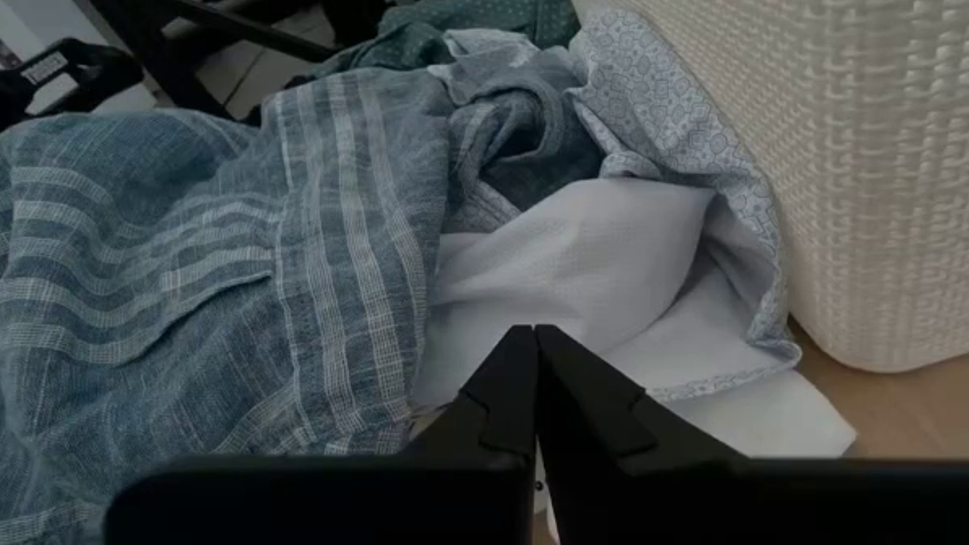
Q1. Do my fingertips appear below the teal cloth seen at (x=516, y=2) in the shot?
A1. Yes.

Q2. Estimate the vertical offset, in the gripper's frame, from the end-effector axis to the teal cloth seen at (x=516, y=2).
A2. I'd say 4.0 inches up.

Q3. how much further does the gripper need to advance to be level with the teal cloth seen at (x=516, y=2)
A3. Something like 16.1 inches.

